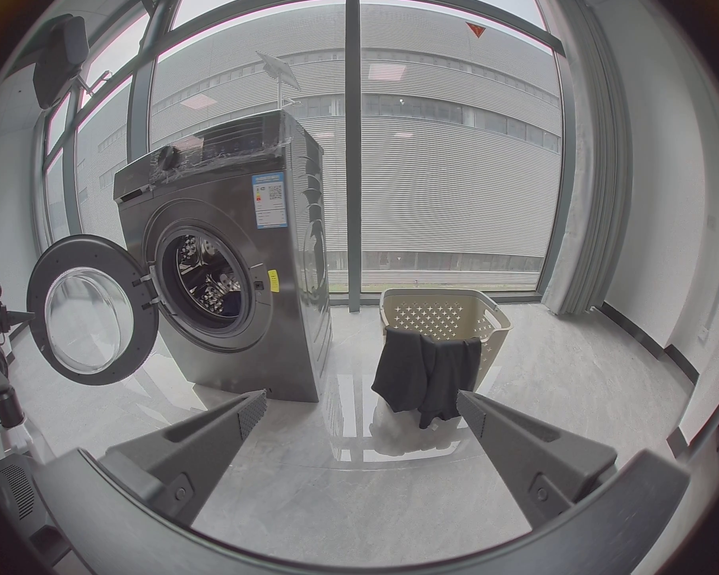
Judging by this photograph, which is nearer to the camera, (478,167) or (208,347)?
(208,347)

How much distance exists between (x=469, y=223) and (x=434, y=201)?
276mm

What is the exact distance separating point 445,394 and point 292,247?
552 millimetres

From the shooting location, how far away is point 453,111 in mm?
872

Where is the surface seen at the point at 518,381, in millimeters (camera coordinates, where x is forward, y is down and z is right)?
(691, 398, 676)

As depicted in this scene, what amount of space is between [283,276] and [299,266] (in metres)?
0.044

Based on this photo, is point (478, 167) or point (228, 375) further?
point (478, 167)

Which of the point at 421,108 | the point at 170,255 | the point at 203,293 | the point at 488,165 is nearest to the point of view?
the point at 170,255

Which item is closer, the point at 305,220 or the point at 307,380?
the point at 305,220

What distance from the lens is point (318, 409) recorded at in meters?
0.642

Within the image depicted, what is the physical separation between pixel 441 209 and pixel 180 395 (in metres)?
1.603

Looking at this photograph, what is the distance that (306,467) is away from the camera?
457 millimetres

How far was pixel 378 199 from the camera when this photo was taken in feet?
3.619

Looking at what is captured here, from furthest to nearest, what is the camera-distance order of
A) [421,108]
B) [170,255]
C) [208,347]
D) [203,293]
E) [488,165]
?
[488,165] > [421,108] > [203,293] > [208,347] > [170,255]

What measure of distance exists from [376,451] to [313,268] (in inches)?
22.75

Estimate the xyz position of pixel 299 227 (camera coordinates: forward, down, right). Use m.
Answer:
(0.447, -0.137, -0.135)

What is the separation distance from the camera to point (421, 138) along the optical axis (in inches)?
37.46

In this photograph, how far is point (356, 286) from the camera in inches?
45.86

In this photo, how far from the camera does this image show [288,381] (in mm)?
599

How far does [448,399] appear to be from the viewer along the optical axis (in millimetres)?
524

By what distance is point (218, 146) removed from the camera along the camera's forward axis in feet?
1.029

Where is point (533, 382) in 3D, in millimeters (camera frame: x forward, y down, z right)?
(673, 408, 753)

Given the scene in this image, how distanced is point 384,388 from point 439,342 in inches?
8.01
